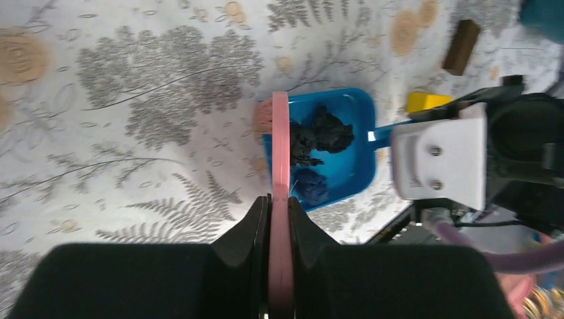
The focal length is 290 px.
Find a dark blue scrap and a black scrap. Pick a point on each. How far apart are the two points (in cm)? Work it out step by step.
Dark blue scrap: at (309, 187), depth ≈ 29.0 cm
Black scrap: at (320, 133), depth ≈ 26.9 cm
Offset in the image plane ≈ 5.3 cm
Depth offset = 29.0 − 26.9 = 2.1 cm
Distance = √(offset in the image plane² + depth offset²) = √(5.3² + 2.1²) = 5.7 cm
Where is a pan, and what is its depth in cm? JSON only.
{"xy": [349, 113], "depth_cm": 30.0}
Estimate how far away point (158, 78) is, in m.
0.209
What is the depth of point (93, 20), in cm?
18.0
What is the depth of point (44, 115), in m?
0.183
